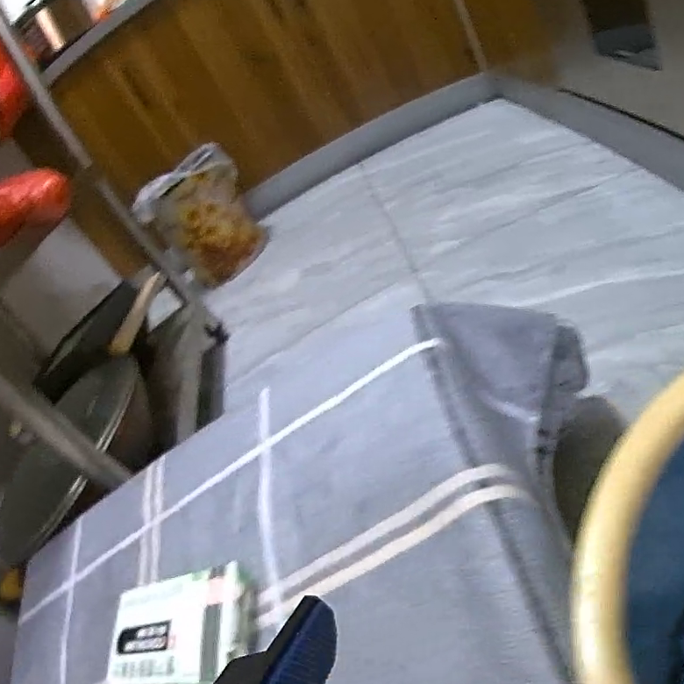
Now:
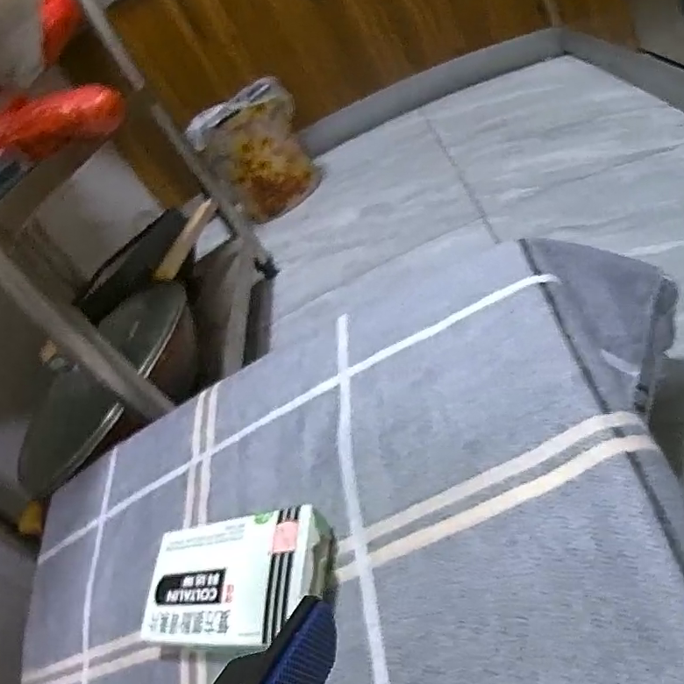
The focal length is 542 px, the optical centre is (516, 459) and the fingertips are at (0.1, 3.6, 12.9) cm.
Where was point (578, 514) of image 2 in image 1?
[447, 559]
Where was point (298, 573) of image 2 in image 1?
[226, 622]
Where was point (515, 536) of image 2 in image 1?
[397, 580]
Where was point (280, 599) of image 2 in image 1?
[212, 645]
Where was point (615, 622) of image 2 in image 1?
[476, 651]
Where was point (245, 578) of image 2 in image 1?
[185, 628]
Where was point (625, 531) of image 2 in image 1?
[484, 572]
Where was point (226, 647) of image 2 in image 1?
out of view
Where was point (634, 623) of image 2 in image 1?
[492, 652]
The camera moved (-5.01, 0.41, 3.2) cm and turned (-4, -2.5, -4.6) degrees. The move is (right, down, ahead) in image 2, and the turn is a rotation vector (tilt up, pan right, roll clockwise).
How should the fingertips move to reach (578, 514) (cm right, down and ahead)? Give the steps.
Same point in image 1: (447, 559)
Lens distortion: small
Without the rotation = (447, 559) rotated by (4, 2.5, 4.6) degrees = (465, 515)
Disparity in x = 465 - 578 = -113 px
Pixels from centre = 465 - 516 = -51 px
Depth = (focal length * move right - pixels from centre * move ahead) / disparity = (542 * (-5.01) - (-51) * 3.2) / (-113) = (-2715.42 - (-163.2)) / (-113) = -2552.22 / (-113) = 22.6 cm
Right of the camera = (x - centre x) * depth / focal length = (578 - 516) * 22.6 / 542 = 2.6 cm
Down from the camera = (y - centre y) * depth / focal length = (514 - 459) * 22.6 / 542 = 2.3 cm
Offset = (right, down, depth) - fingertips = (2.6, 2.3, 22.6) - (0.1, 3.6, 12.9) = (2.5, -1.3, 9.7) cm
Is that point where the fingertips would close? no
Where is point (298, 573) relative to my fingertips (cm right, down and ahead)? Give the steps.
Same point in image 1: (226, 622)
Lens distortion: too large to triangulate
Estimated depth ≈ 23.2 cm
Right of the camera ≈ -10.1 cm
Down from the camera ≈ 5.2 cm
Offset = (right, down, depth) - fingertips = (-10.1, 5.2, 23.2) - (0.1, 3.6, 12.9) = (-10.2, 1.6, 10.3) cm
Is that point where the fingertips would close? no
